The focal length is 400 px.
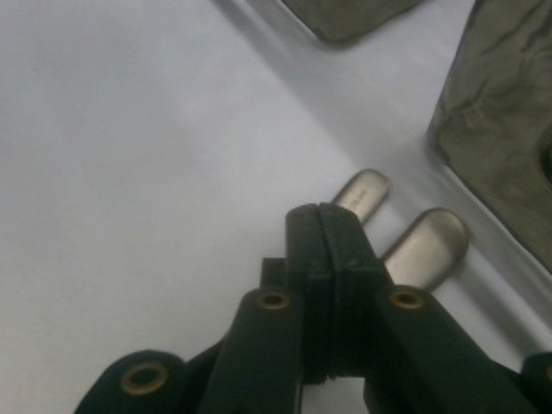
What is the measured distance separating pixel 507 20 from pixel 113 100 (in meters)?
0.138

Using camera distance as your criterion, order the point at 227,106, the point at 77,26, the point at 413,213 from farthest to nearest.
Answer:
the point at 77,26
the point at 227,106
the point at 413,213

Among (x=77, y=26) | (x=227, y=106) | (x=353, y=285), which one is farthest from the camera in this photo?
(x=77, y=26)

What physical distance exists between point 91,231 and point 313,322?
9.5 centimetres

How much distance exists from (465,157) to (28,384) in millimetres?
149

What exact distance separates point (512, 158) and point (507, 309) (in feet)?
0.143

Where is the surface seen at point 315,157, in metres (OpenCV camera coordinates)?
(0.014, -0.017, 0.139)

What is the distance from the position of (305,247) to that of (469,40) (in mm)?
64

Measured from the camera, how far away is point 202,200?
137mm

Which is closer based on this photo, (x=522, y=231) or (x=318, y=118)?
(x=522, y=231)

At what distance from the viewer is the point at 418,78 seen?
146mm

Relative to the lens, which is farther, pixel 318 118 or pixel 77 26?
pixel 77 26

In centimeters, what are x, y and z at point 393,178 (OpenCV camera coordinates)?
(3.9, -0.9, 13.2)

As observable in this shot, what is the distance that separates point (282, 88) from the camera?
152 millimetres

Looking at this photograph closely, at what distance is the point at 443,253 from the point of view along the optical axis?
11.4 cm

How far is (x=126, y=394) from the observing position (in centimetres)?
5.3

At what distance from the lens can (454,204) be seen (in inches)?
4.94

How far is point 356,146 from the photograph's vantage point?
0.454ft

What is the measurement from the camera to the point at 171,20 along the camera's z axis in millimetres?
174

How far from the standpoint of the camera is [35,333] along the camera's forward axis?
0.126 metres

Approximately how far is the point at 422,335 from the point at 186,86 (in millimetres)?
132

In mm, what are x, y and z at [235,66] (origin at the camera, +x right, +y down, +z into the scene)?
(-16, -57, 159)

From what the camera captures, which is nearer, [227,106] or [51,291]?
[51,291]
